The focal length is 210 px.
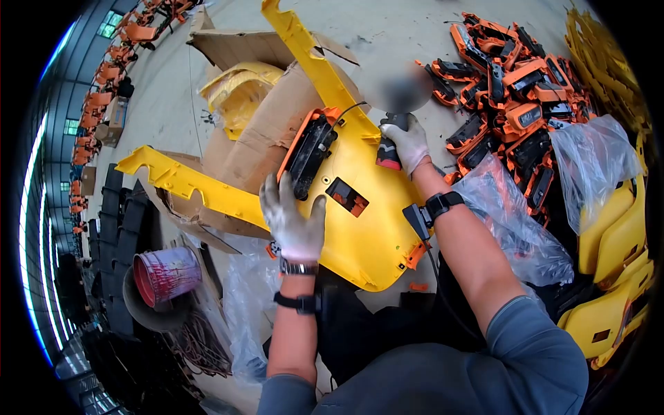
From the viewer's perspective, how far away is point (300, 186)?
0.439m

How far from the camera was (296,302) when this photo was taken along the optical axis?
0.337 meters

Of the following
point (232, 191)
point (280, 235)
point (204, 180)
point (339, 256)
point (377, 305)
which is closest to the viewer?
point (280, 235)

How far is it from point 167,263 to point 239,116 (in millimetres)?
840

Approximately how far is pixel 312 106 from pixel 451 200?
358 mm

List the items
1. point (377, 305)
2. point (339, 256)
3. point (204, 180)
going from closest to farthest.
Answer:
point (204, 180), point (339, 256), point (377, 305)

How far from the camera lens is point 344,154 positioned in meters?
0.504

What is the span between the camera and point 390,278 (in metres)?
0.485

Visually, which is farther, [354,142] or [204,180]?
[354,142]

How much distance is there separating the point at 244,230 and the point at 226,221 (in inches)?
2.55

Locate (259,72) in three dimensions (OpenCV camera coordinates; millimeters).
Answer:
(-288, -513, 625)

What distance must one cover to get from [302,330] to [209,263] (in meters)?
1.053

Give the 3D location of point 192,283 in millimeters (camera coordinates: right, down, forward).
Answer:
(-816, 410, 942)

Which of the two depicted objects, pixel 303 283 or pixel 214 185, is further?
pixel 214 185

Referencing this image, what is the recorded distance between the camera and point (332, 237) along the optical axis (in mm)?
497

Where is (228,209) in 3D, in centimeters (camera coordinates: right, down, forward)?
(-22.2, -0.3, 39.3)

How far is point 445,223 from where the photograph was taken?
319mm

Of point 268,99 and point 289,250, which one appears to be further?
point 268,99

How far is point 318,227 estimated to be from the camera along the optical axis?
0.348 metres

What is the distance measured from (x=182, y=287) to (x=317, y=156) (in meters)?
1.050

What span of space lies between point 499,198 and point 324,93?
2.222 ft

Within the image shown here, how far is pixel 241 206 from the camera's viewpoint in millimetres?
423

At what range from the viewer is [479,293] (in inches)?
9.20
